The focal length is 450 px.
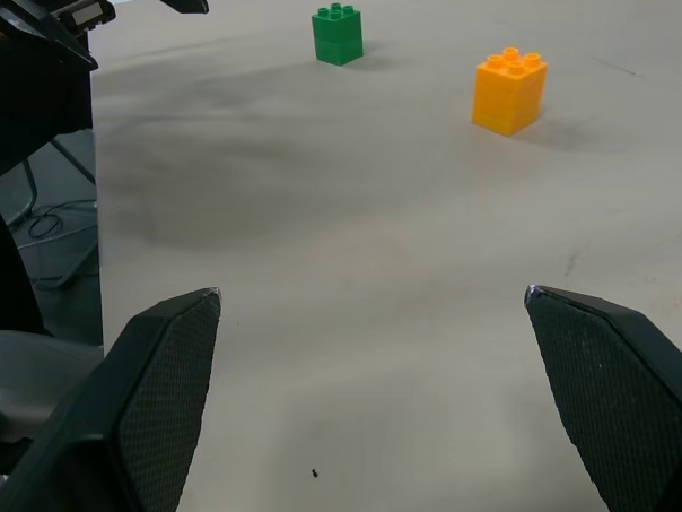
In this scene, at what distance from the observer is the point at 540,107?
0.280m

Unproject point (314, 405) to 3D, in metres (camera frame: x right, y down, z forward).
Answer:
(-0.008, 0.047, 0.141)

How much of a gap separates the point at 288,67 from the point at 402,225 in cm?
22.6

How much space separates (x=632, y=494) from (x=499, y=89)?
0.237 meters

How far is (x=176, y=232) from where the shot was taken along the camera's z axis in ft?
0.734

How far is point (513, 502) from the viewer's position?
4.09 inches

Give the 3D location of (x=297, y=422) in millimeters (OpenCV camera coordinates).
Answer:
(-13, 51, 137)

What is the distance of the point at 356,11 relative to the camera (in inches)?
14.13

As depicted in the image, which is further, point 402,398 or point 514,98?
point 514,98

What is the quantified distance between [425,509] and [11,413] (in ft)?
1.124

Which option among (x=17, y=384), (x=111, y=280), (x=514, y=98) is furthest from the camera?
(x=17, y=384)

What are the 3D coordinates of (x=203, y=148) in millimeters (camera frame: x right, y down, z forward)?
(-87, -68, 283)

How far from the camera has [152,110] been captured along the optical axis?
13.03 inches

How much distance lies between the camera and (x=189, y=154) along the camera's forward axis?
0.918ft

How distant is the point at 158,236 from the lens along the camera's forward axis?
223 mm

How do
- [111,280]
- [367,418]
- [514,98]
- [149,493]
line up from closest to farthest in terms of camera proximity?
[149,493], [367,418], [111,280], [514,98]

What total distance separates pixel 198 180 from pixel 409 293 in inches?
5.74

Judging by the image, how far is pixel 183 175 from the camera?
262mm

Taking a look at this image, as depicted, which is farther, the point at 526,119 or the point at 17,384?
the point at 17,384

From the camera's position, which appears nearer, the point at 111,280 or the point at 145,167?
the point at 111,280

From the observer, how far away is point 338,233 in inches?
8.27

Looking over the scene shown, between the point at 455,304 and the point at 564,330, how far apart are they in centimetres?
8.4

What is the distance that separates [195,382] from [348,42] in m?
0.345
